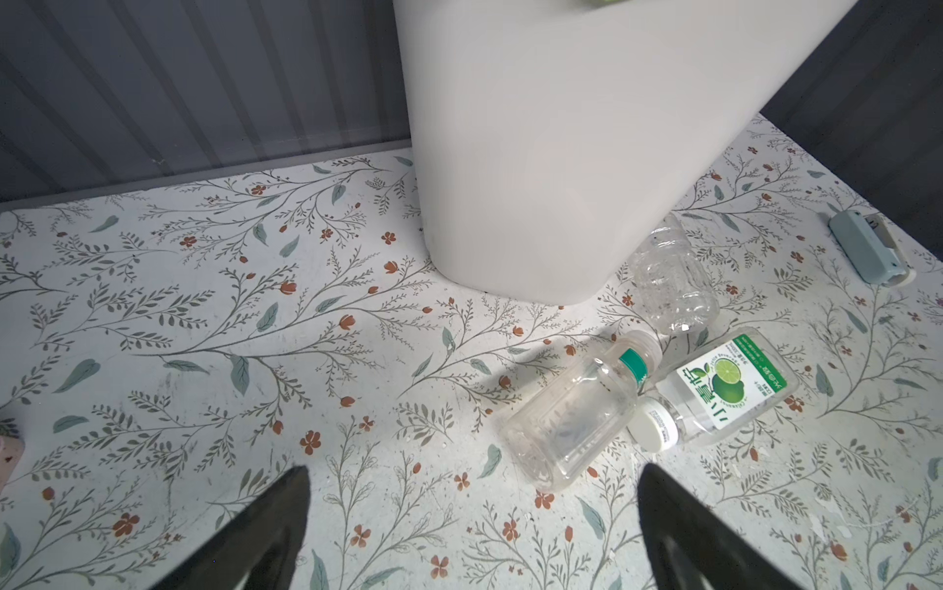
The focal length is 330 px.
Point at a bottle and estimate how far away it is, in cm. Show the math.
Pixel: (732, 382)
Edge pixels: (632, 437), (780, 355)
Span in pixels = √((780 - 632)² + (437 - 355)²) = 169 px
Real span ≈ 16.0 cm
Depth = focal length × real span / span in pixels = 330 × 16.0 / 169 = 31.2 cm
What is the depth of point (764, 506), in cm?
28.4
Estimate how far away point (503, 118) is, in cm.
18.4
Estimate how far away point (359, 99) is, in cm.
44.5
